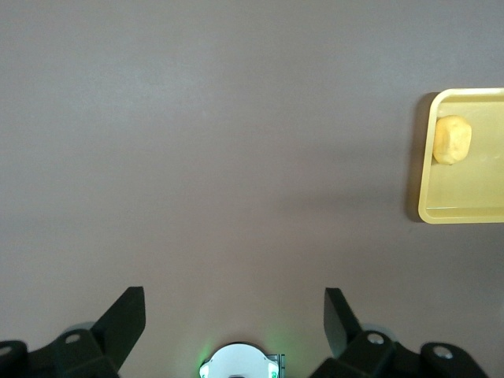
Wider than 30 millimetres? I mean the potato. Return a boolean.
True
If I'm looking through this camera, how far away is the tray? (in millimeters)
612 millimetres.
